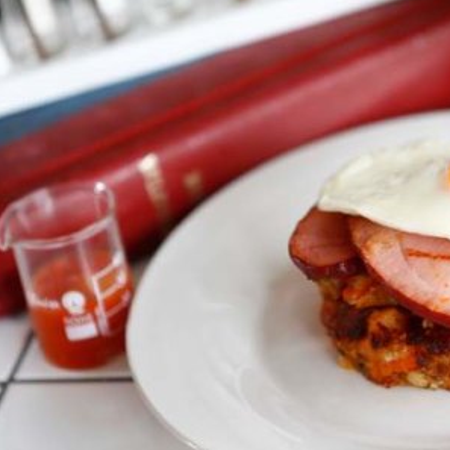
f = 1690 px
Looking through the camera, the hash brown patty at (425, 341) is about 642 mm away.
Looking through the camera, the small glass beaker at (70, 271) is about 709 mm away.
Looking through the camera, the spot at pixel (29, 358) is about 721 mm away.
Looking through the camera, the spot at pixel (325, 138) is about 797 mm away.
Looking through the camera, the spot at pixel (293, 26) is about 840 mm away.
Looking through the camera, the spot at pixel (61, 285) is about 703 mm away.
